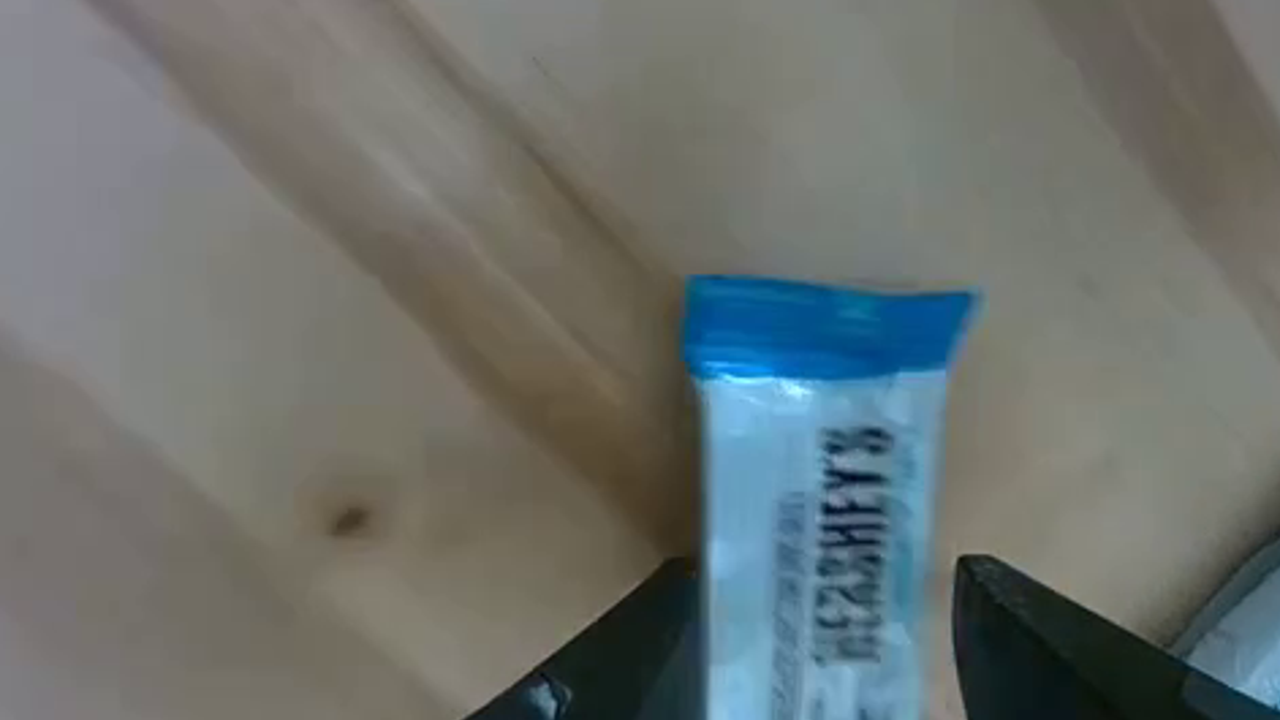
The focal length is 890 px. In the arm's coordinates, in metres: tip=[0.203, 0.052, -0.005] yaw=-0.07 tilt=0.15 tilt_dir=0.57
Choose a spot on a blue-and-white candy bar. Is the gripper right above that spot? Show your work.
Blue-and-white candy bar: at (827, 623)
Spot straight below the gripper: (857, 606)
Error right in the picture ≈ -0.004 m
Error up in the picture ≈ -0.001 m
Picture right, in the arm's axes = (cos(yaw), sin(yaw)) = (cos(-0.07), sin(-0.07)) = (0.998, -0.070)
Picture up, in the arm's axes = (-sin(yaw), cos(yaw)) = (0.070, 0.998)
Move = error right × picture right + error up × picture up = -0.004 × (0.998, -0.070) + (-0.001) × (0.070, 0.998) = (-0.004, -0.001) m
New position = tip + move = (0.203, 0.052) + (-0.004, -0.001) = (0.199, 0.051) m
Distance to move = √((-0.004)² + (-0.001)²) = 0.004 m
Lined up (within 0.02 m)? 0.004 < 0.02, so yes
